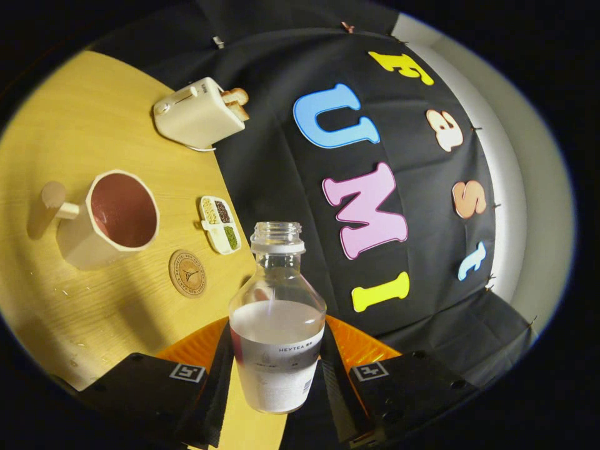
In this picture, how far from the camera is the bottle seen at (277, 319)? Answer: approx. 4 in
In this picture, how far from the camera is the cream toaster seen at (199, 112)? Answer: approx. 13 in
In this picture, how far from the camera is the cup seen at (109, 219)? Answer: approx. 5 in
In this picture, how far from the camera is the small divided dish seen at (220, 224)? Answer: approx. 16 in
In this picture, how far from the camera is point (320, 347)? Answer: approx. 4 in
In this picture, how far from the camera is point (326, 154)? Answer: approx. 28 in
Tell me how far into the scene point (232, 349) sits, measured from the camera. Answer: approx. 4 in
